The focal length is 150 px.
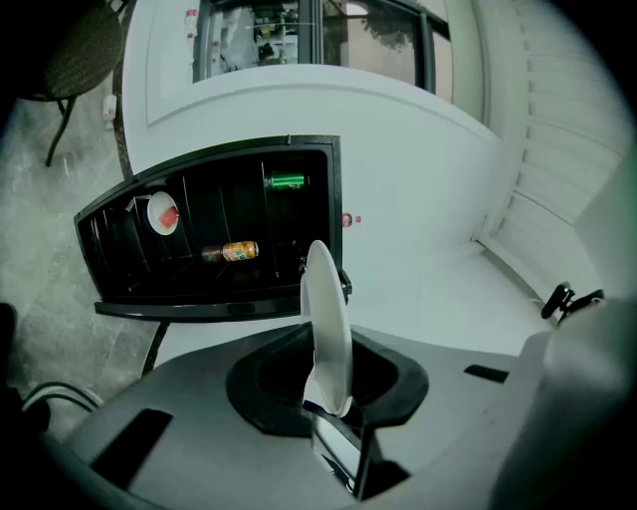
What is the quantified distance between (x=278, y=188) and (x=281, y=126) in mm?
333

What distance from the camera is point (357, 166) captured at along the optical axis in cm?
65.1

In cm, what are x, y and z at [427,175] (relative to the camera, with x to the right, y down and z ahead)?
(62.3, -45.0, 73.2)

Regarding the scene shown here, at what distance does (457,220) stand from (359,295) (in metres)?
1.038

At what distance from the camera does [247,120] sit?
0.449 metres

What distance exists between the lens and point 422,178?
73.6 centimetres

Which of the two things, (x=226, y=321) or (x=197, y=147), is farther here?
(x=197, y=147)

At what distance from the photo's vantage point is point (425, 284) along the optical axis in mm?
854

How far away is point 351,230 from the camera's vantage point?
826 mm

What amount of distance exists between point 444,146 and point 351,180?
65.5 cm

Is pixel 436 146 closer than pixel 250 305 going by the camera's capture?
No

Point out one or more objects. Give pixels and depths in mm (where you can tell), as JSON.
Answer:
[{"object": "orange can", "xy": [235, 252], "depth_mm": 466}, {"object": "green can", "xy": [286, 181], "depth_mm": 413}, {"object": "plate", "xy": [325, 319]}]

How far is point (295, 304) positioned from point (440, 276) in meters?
1.044

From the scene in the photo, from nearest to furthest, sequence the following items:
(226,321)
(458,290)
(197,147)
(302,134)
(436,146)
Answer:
(302,134), (226,321), (197,147), (436,146), (458,290)

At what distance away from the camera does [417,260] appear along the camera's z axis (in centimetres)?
100.4

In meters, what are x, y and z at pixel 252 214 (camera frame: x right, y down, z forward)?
(-0.254, -0.136, 0.516)

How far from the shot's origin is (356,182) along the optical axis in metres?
0.691

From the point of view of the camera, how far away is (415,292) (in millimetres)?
817
